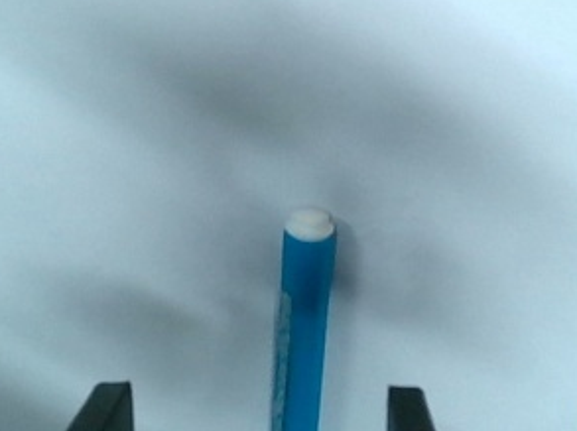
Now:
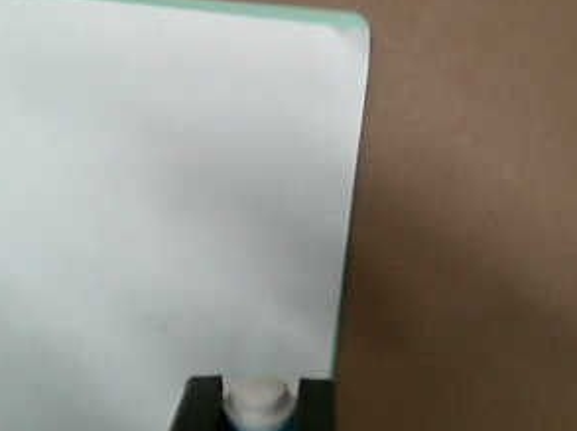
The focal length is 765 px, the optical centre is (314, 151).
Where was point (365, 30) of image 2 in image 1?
out of view
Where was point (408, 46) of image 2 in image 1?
out of view
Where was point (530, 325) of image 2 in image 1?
out of view
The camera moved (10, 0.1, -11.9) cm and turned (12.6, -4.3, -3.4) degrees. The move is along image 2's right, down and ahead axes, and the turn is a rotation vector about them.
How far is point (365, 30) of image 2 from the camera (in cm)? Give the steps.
In image 1: out of view, so can't triangulate
Depth by eye ≈ 33.4 cm
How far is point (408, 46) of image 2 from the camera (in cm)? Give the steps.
In image 1: out of view, so can't triangulate
Depth by eye ≈ 33.5 cm
